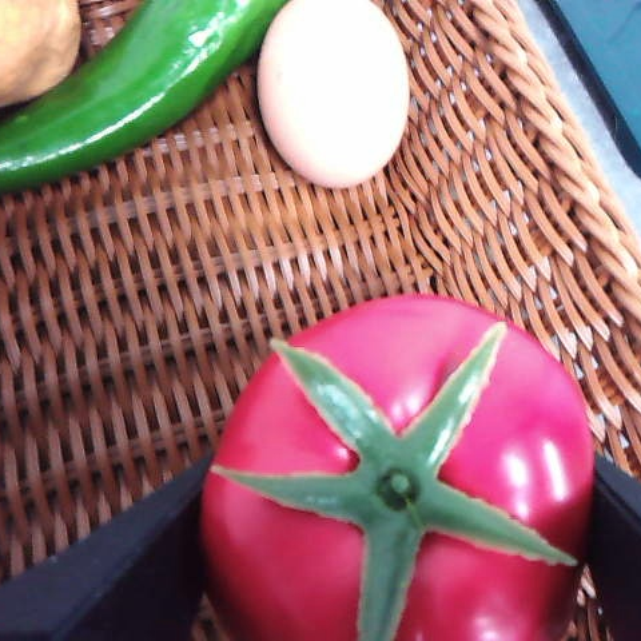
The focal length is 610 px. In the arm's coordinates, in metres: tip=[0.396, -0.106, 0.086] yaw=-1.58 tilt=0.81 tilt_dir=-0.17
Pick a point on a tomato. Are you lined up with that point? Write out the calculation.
Tomato: pixel (403, 468)
Spot straight below the gripper: (405, 467)
Error right in the picture ≈ -0.007 m
Error up in the picture ≈ -0.008 m
Picture right, in the arm's axes = (cos(yaw), sin(yaw)) = (cos(-1.58), sin(-1.58)) = (-0.009, -1.000)
Picture up, in the arm's axes = (-sin(yaw), cos(yaw)) = (1.000, -0.009)
Move = error right × picture right + error up × picture up = -0.007 × (-0.009, -1.000) + (-0.008) × (1.000, -0.009) = (-0.008, 0.007) m
Goal = tip + move = (0.396, -0.106) + (-0.008, 0.007) = (0.388, -0.099) m
Length of the move = √((-0.008)² + 0.007²) = 0.011 m
Lined up (within 0.02 m)? 0.011 < 0.02, so yes
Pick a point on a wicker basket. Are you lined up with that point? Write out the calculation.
Wicker basket: pixel (124, 347)
Spot straight below the gripper: (405, 467)
Error right in the picture ≈ -0.072 m
Error up in the picture ≈ 0.040 m
Picture right, in the arm's axes = (cos(yaw), sin(yaw)) = (cos(-1.58), sin(-1.58)) = (-0.009, -1.000)
Picture up, in the arm's axes = (-sin(yaw), cos(yaw)) = (1.000, -0.009)
Move = error right × picture right + error up × picture up = -0.072 × (-0.009, -1.000) + 0.040 × (1.000, -0.009) = (0.041, 0.072) m
Goal = tip + move = (0.396, -0.106) + (0.041, 0.072) = (0.437, -0.034) m
Length of the move = √(0.041² + 0.072²) = 0.083 m
Lined up (within 0.02 m)? 0.083 ≥ 0.02, so no
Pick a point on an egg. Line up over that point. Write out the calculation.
Egg: pixel (334, 87)
Spot straight below the gripper: (405, 467)
Error right in the picture ≈ -0.018 m
Error up in the picture ≈ 0.102 m
Picture right, in the arm's axes = (cos(yaw), sin(yaw)) = (cos(-1.58), sin(-1.58)) = (-0.009, -1.000)
Picture up, in the arm's axes = (-sin(yaw), cos(yaw)) = (1.000, -0.009)
Move = error right × picture right + error up × picture up = -0.018 × (-0.009, -1.000) + 0.102 × (1.000, -0.009) = (0.102, 0.017) m
Goal = tip + move = (0.396, -0.106) + (0.102, 0.017) = (0.498, -0.089) m
Length of the move = √(0.102² + 0.017²) = 0.103 m
Already lined up (within 0.02 m)? 0.103 ≥ 0.02, so no
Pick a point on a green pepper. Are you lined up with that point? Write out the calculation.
Green pepper: pixel (111, 94)
Spot straight below the gripper: (405, 467)
Error right in the picture ≈ -0.079 m
Error up in the picture ≈ 0.102 m
Picture right, in the arm's axes = (cos(yaw), sin(yaw)) = (cos(-1.58), sin(-1.58)) = (-0.009, -1.000)
Picture up, in the arm's axes = (-sin(yaw), cos(yaw)) = (1.000, -0.009)
Move = error right × picture right + error up × picture up = -0.079 × (-0.009, -1.000) + 0.102 × (1.000, -0.009) = (0.103, 0.078) m
Goal = tip + move = (0.396, -0.106) + (0.103, 0.078) = (0.499, -0.028) m
Length of the move = √(0.103² + 0.078²) = 0.129 m
Lined up (within 0.02 m)? 0.129 ≥ 0.02, so no
